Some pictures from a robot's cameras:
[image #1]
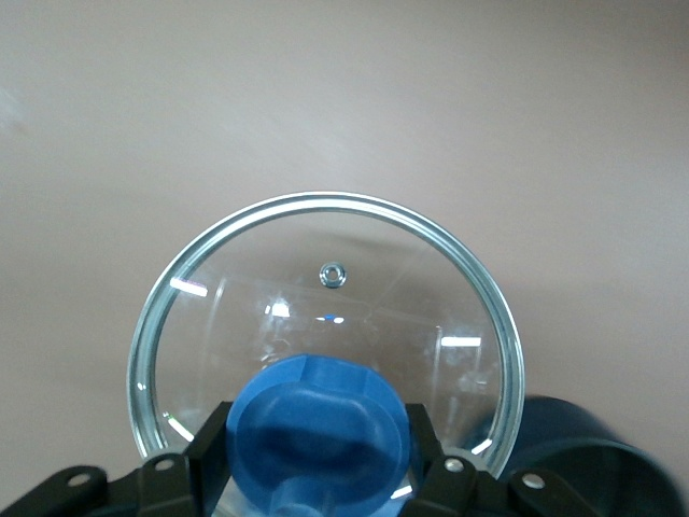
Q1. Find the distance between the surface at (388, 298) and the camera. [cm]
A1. It's roughly 33.9 cm from the lens.

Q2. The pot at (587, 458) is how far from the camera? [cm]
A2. I'd say 34.6 cm.

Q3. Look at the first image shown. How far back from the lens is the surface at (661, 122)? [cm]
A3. Somewhere near 35.3 cm.

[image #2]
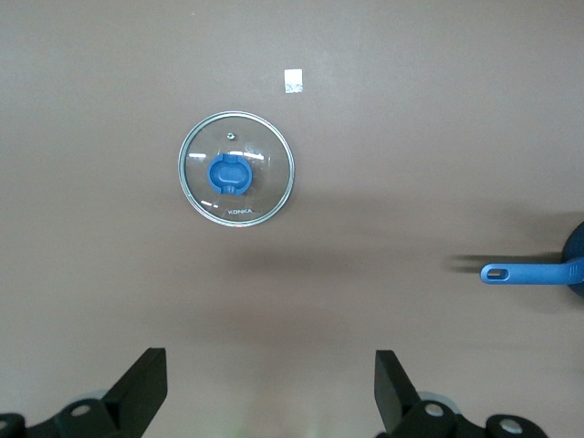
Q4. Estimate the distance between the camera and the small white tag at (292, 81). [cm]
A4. Its depth is about 49.9 cm.

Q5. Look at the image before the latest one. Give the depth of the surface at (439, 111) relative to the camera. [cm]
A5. 35.2 cm.

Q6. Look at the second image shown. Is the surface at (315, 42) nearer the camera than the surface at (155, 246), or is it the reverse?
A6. The surface at (315, 42).

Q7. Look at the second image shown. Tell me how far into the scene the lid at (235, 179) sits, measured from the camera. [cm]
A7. Roughly 49.1 cm from the viewpoint.

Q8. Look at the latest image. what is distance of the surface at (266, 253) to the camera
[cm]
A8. About 56.5 cm.

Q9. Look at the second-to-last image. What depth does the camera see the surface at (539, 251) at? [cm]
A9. It's 36.8 cm away.

